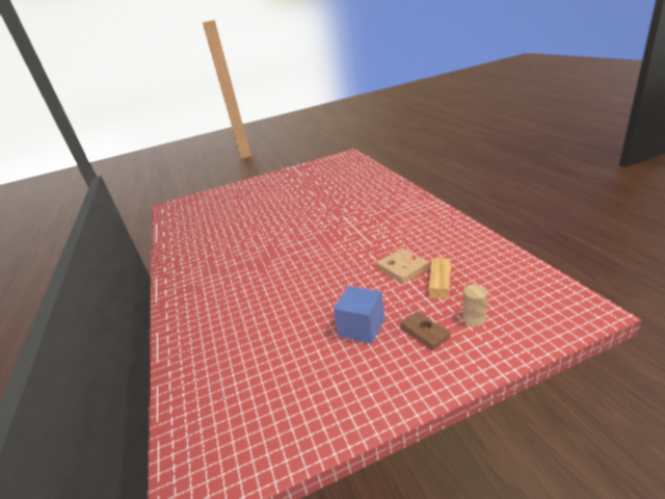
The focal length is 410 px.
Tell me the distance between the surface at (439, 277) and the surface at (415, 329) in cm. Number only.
11.4
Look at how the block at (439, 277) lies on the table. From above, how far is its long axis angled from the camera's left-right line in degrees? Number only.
74
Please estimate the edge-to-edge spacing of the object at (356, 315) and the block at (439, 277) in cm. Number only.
8.0
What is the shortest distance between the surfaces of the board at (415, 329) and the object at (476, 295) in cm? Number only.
3.5
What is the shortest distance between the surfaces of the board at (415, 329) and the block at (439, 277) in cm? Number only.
4.6
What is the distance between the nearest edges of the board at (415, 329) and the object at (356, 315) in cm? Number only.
2.7
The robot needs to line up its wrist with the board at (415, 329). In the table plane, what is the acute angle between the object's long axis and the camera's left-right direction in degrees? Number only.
54
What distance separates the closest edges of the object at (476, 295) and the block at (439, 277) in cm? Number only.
4.0
